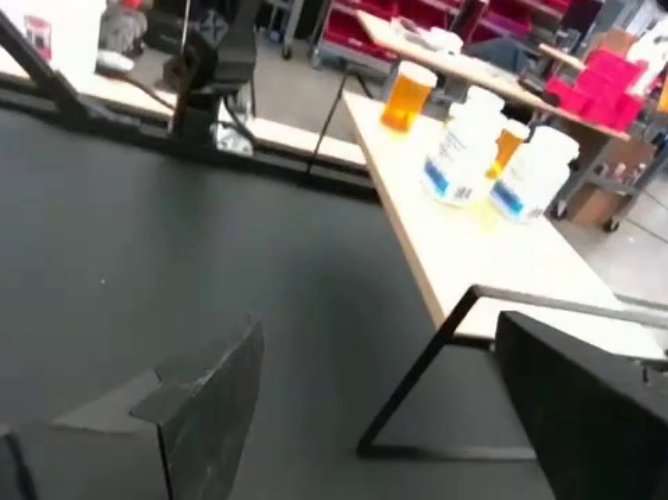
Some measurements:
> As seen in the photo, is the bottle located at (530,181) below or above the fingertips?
In the photo, the bottle located at (530,181) is above the fingertips.
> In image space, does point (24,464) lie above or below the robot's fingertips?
In the frame, point (24,464) is below the robot's fingertips.
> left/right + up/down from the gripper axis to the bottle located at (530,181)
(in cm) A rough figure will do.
It's 17 cm right and 3 cm down in the gripper's frame.
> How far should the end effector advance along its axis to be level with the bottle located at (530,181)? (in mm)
320 mm along the approach axis.
